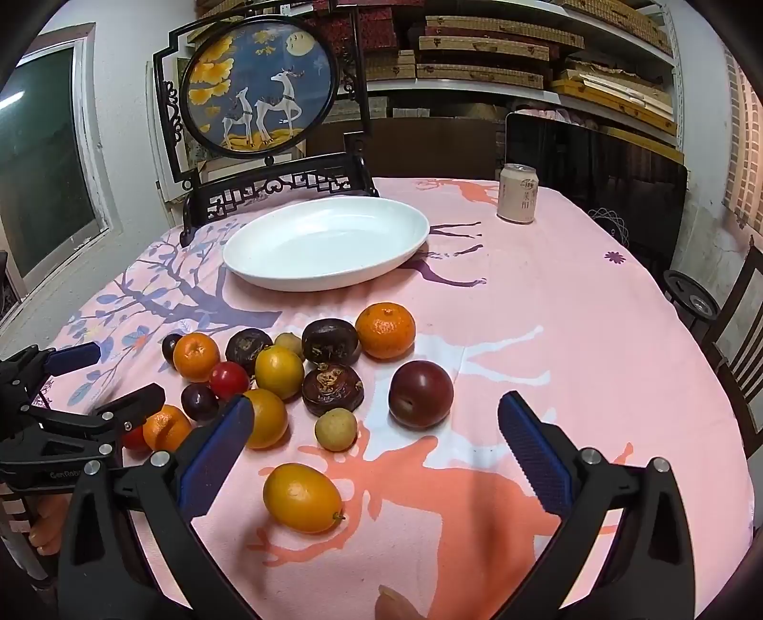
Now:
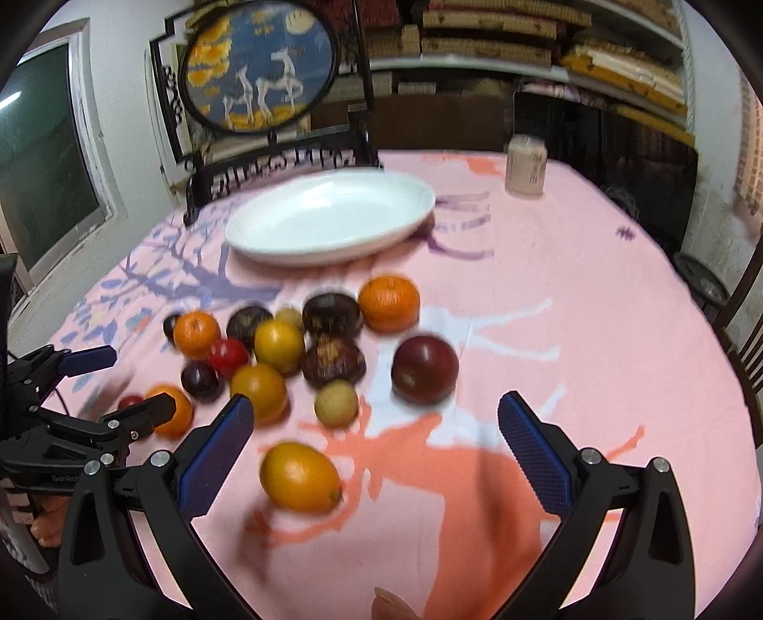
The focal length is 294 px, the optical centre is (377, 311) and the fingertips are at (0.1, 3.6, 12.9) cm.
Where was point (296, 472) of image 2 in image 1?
[298, 492]
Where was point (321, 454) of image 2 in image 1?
[322, 475]
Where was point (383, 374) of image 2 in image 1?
[380, 400]
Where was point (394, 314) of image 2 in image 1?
[390, 342]
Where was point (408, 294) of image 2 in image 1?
[404, 322]
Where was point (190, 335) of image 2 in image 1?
[190, 358]
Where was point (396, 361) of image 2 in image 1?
[393, 387]
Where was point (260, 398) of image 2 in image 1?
[261, 423]
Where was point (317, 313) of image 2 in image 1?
[316, 339]
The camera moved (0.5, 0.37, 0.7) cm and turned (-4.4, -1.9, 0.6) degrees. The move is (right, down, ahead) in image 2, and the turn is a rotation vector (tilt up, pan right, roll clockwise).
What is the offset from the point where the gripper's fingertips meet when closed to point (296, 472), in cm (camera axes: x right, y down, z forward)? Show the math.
In image 1: (298, 492)
Lens distortion: too large to triangulate
Depth by eye ≈ 11.3 cm
Right of the camera ≈ -3.6 cm
Down from the camera ≈ 7.1 cm
Offset = (right, down, depth) - fingertips = (-3.6, 7.1, 11.3) - (0.1, 3.6, 12.9) = (-3.7, 3.5, -1.6) cm
Is that point where the fingertips would close? no
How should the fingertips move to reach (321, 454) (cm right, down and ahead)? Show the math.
In image 1: (322, 475)
Lens distortion: too large to triangulate
Depth by eye ≈ 12.8 cm
Right of the camera ≈ -2.7 cm
Down from the camera ≈ 6.9 cm
Offset = (right, down, depth) - fingertips = (-2.7, 6.9, 12.8) - (0.1, 3.6, 12.9) = (-2.8, 3.3, -0.1) cm
Is that point where the fingertips would close? no
